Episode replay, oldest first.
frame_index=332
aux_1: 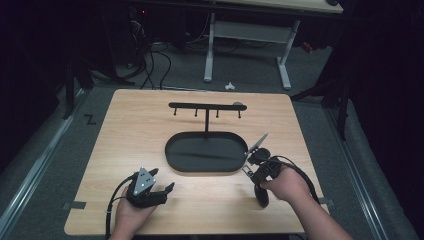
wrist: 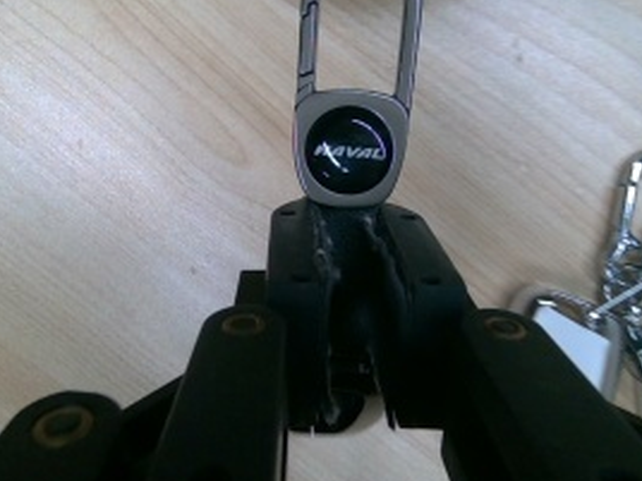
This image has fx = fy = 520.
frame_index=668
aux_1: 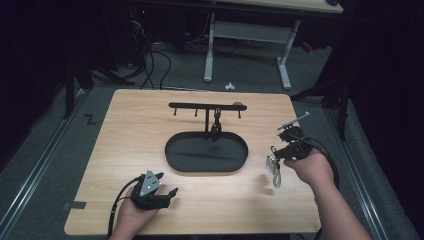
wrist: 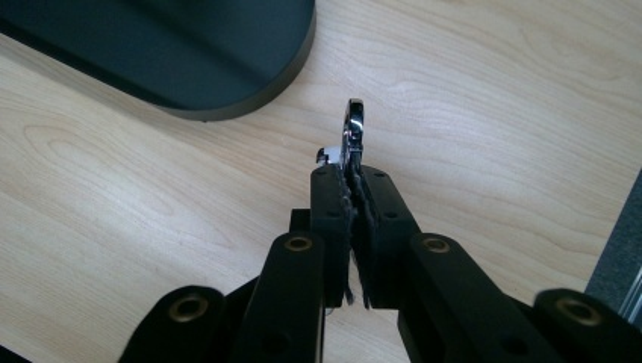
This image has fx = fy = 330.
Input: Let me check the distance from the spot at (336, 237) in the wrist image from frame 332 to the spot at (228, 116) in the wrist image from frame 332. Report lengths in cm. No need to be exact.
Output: 9 centimeters
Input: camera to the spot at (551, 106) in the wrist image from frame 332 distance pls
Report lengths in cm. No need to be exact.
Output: 17 centimeters
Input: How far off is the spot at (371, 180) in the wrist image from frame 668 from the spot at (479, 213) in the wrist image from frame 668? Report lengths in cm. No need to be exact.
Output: 16 centimeters
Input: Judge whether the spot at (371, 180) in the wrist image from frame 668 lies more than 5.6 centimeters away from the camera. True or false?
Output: true
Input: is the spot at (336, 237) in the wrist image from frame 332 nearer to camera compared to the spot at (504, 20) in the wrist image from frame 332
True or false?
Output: true
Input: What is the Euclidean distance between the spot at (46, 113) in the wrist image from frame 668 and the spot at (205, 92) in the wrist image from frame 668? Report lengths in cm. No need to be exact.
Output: 12 centimeters
